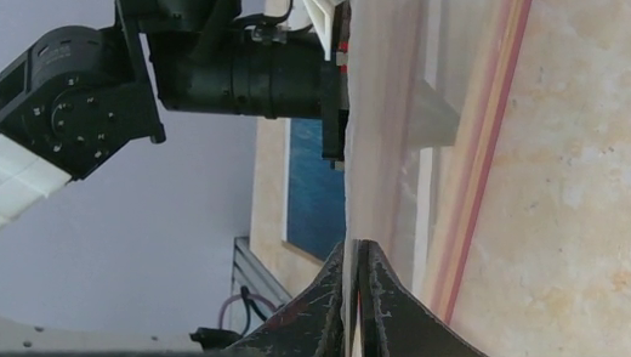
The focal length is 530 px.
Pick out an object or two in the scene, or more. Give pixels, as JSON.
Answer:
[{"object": "clear sheet", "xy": [392, 66]}]

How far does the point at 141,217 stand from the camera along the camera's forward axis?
0.805m

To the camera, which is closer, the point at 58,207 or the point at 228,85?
the point at 228,85

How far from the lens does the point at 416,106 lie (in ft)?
1.271

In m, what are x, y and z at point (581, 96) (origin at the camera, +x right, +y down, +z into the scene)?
(0.156, -0.048, 0.290)

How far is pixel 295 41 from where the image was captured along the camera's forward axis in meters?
0.328

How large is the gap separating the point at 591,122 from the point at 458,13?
0.469 ft

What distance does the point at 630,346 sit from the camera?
0.265 m

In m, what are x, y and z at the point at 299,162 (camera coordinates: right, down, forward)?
(-0.017, -0.020, 0.641)

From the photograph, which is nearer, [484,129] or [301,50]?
[301,50]

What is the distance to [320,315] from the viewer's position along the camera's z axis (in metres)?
0.091

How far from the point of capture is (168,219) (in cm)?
82.3

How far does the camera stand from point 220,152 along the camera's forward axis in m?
0.823

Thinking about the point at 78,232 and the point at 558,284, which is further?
the point at 78,232

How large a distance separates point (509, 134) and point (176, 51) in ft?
0.719

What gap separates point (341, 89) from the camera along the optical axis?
1.031ft

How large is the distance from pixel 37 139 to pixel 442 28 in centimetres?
28.5

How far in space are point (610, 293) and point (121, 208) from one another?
67.8 cm
